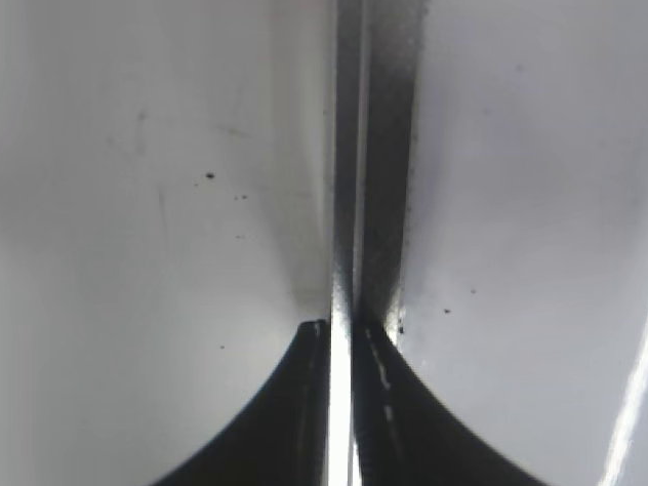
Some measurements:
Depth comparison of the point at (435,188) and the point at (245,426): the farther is the point at (435,188).
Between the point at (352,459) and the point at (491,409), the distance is 42 millimeters.
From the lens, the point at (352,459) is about 147 millimeters away.
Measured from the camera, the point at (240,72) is 111 millimeters away.
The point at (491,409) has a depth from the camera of 145 millimeters.
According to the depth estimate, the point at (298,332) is 112 millimeters from the camera.
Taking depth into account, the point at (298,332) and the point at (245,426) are 36 millimeters apart.
